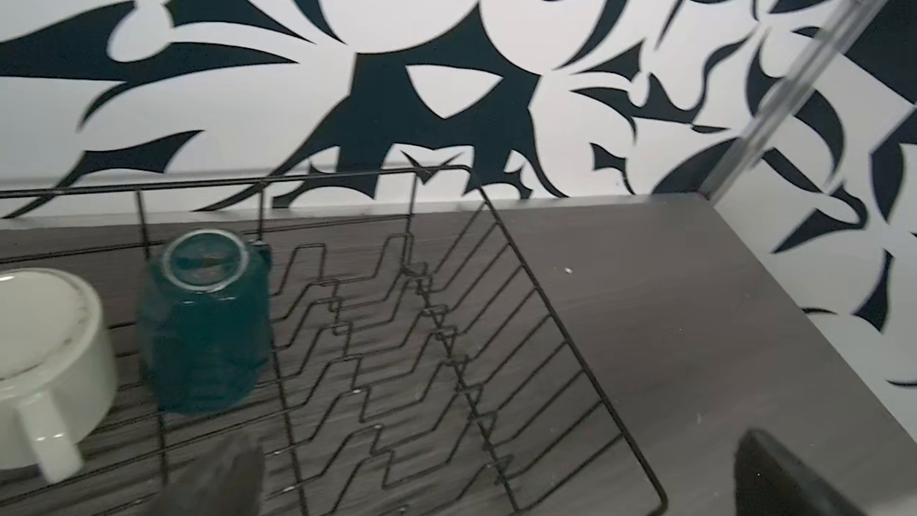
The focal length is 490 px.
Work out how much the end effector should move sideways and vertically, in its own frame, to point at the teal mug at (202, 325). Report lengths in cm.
left 17.5 / down 11.8
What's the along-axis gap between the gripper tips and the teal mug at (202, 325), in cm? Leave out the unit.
16.7
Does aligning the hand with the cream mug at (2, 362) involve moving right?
No.
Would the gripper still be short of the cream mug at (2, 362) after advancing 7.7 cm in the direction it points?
Yes.
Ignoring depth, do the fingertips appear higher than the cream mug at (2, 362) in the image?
No.
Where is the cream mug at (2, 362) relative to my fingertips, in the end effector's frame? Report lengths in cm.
left 25.7 / down 10.6 / forward 12.8
